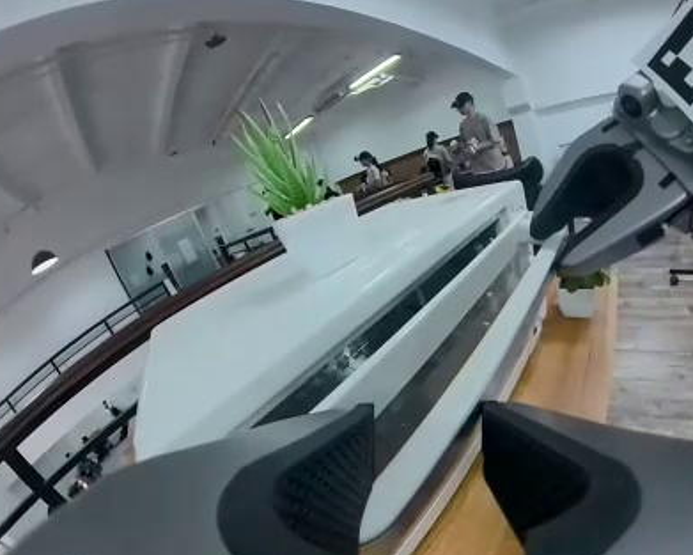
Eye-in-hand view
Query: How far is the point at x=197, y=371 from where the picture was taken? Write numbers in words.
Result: Fourteen centimetres.
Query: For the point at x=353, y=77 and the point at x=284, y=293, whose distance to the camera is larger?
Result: The point at x=353, y=77.
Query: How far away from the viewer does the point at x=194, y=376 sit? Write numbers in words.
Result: Fourteen centimetres.
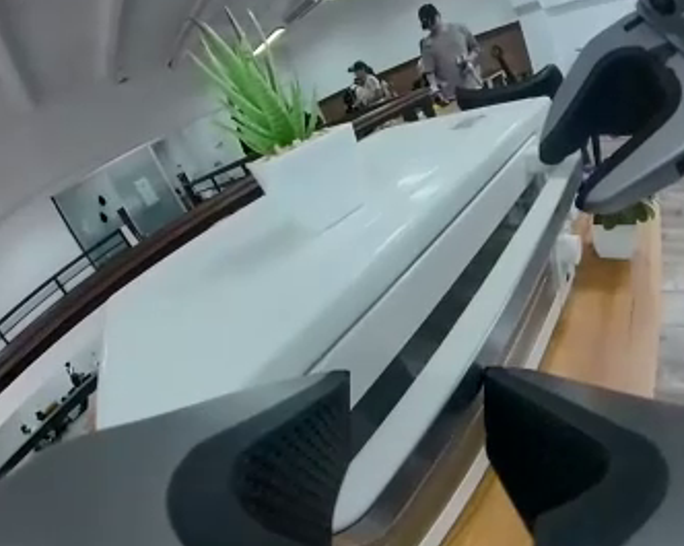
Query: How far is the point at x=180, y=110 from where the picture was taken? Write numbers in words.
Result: Four hundred seventy-eight centimetres.
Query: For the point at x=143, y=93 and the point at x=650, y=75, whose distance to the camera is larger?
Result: The point at x=143, y=93.
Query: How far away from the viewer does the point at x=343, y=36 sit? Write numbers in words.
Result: Four hundred nineteen centimetres.
